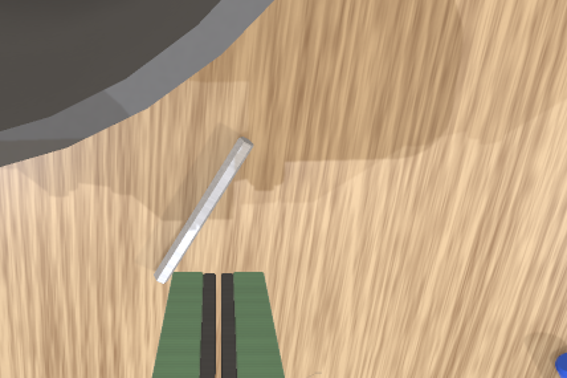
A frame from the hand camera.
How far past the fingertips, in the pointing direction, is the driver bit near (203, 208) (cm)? 2.9
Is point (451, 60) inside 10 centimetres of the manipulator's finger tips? Yes.
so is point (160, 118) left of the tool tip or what Yes.
